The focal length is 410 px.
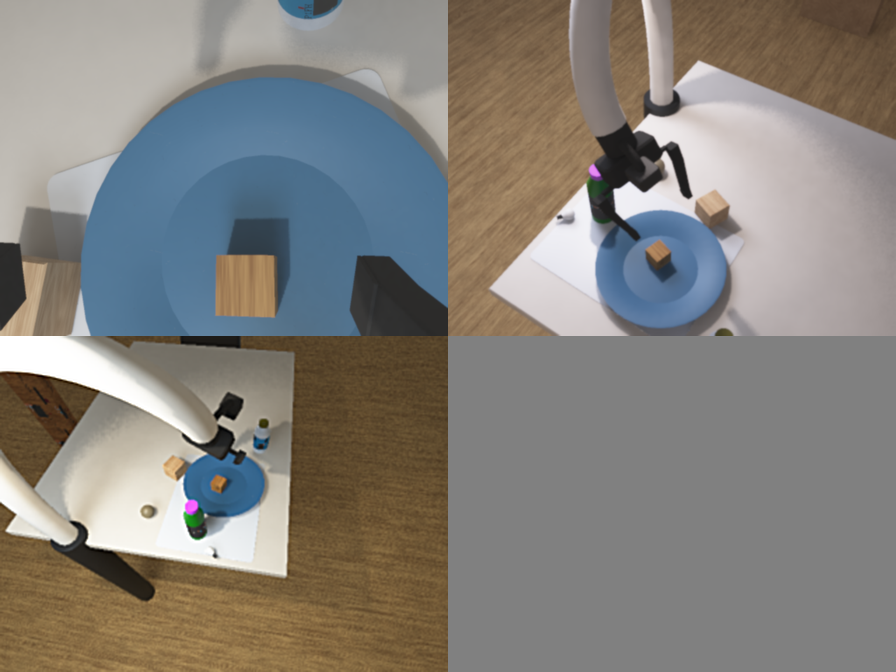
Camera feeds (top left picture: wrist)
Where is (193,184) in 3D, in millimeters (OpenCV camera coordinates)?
(-22, 12, 295)

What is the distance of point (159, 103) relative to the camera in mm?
321

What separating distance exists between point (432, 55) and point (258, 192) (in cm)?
15.6

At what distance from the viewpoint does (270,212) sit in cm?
28.1

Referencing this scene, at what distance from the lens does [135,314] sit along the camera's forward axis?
0.27 m

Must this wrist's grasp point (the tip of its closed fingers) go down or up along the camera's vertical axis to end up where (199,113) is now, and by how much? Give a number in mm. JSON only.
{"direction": "up", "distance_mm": 72}

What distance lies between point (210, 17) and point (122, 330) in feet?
0.79

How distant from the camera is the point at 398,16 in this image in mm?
303

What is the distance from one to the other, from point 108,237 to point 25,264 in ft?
0.17

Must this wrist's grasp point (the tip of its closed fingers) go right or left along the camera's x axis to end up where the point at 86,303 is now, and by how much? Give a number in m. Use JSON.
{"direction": "left", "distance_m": 0.079}

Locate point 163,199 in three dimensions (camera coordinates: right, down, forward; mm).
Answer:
(-43, 22, 293)

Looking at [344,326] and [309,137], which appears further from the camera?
[309,137]

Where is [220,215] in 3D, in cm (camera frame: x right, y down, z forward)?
(-0.3, 3.3, 28.6)

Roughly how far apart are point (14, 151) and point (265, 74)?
0.21 metres

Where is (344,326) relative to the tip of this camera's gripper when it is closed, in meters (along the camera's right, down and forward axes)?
(0.086, 0.065, 0.129)

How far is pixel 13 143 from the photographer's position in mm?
337

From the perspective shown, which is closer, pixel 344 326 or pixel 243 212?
pixel 344 326

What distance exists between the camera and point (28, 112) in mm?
341

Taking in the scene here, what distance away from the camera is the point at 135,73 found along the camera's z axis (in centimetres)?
33.1

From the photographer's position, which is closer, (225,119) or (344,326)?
(344,326)

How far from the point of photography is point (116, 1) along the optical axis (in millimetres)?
351

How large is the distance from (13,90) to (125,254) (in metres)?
0.18

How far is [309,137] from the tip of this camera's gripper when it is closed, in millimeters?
178

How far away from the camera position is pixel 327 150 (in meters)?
0.28

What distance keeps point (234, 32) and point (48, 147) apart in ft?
0.57
